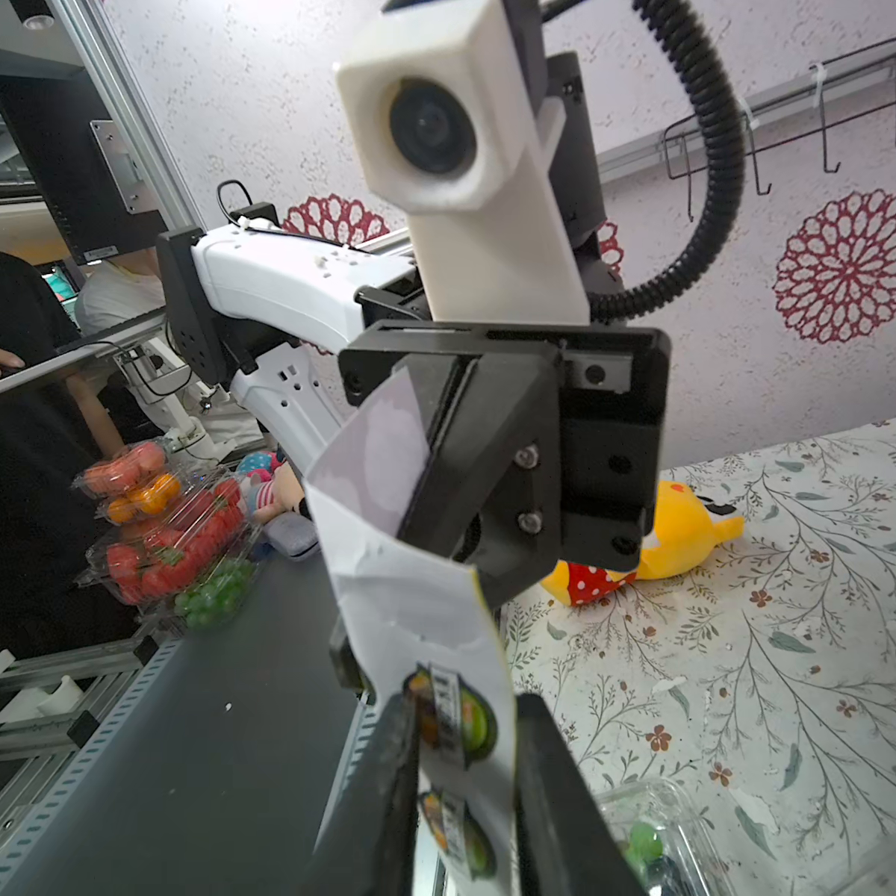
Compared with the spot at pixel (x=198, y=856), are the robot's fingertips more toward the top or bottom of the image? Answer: top
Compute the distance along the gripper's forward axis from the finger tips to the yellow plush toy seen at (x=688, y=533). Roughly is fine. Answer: 33 centimetres
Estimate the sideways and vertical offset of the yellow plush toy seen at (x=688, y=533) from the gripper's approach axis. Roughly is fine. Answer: right 21 centimetres, down 20 centimetres
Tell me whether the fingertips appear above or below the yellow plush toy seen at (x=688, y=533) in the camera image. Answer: below
